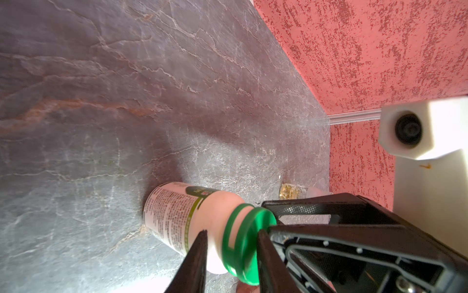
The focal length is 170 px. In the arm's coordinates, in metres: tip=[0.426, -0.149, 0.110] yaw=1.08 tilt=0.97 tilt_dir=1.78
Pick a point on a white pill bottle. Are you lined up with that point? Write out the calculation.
White pill bottle: pixel (186, 209)
Spot straight below the gripper: (230, 240)
Error right in the picture ≈ -0.003 m
Error up in the picture ≈ 0.010 m
Picture right, in the arm's axes = (cos(yaw), sin(yaw)) = (cos(1.08), sin(1.08)) = (0.471, 0.882)
Picture up, in the arm's axes = (-sin(yaw), cos(yaw)) = (-0.882, 0.471)
Move = error right × picture right + error up × picture up = -0.003 × (0.471, 0.882) + 0.010 × (-0.882, 0.471) = (-0.010, 0.002) m
Goal = tip + move = (0.426, -0.149) + (-0.010, 0.002) = (0.416, -0.147) m
Distance to move = √((-0.010)² + 0.002²) = 0.010 m
Lined up (within 0.02 m)? 0.010 < 0.02, so yes
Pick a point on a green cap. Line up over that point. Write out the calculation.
Green cap: pixel (239, 258)
Spot straight below the gripper: (230, 240)
Error right in the picture ≈ -0.001 m
Error up in the picture ≈ -0.006 m
Picture right, in the arm's axes = (cos(yaw), sin(yaw)) = (cos(1.08), sin(1.08)) = (0.471, 0.882)
Picture up, in the arm's axes = (-sin(yaw), cos(yaw)) = (-0.882, 0.471)
Move = error right × picture right + error up × picture up = -0.001 × (0.471, 0.882) + (-0.006) × (-0.882, 0.471) = (0.005, -0.004) m
Goal = tip + move = (0.426, -0.149) + (0.005, -0.004) = (0.431, -0.153) m
Distance to move = √(0.005² + (-0.004)²) = 0.006 m
Already lined up (within 0.02 m)? 0.006 < 0.02, so yes
